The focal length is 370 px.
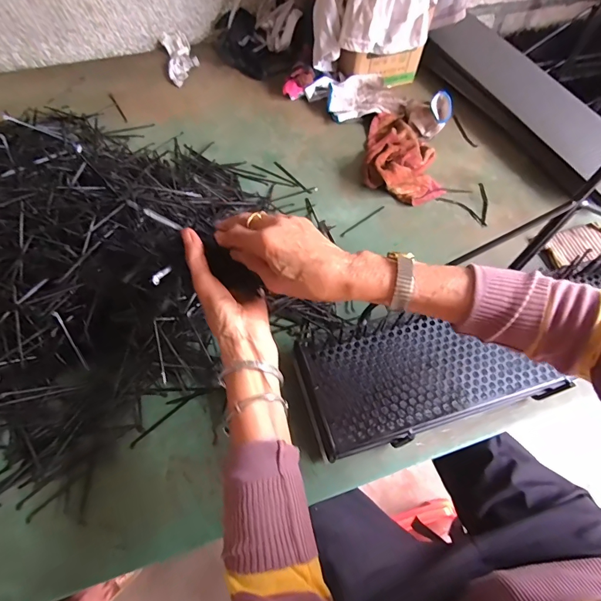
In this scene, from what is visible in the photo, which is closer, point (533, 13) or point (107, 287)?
point (107, 287)

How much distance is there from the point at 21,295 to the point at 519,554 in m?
0.70

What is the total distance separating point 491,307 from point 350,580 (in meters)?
0.39

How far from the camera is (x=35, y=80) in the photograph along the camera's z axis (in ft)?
2.71

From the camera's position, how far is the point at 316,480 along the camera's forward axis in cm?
46.4

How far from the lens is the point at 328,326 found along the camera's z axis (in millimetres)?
559

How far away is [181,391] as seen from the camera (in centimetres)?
50.9

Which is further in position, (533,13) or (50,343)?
(533,13)

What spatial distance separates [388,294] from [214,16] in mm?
948

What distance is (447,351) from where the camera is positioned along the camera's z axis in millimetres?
464

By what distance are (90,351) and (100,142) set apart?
45.6 cm

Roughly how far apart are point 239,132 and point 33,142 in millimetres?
389

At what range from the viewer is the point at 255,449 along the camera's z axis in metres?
0.31

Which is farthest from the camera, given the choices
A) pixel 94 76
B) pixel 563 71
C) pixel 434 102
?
pixel 563 71

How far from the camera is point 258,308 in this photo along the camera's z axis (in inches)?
15.05

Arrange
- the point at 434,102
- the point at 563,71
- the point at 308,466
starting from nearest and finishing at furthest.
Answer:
the point at 308,466
the point at 434,102
the point at 563,71

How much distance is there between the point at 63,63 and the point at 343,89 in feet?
2.19

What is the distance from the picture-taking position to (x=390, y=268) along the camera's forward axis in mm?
333

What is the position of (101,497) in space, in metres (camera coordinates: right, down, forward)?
(-0.242, 0.239, 0.446)

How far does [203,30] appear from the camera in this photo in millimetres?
921

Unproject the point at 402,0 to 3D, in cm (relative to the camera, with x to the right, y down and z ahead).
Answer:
(18.8, -55.5, 68.1)

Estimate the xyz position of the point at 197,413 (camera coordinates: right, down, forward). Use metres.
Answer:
(-0.140, 0.153, 0.499)
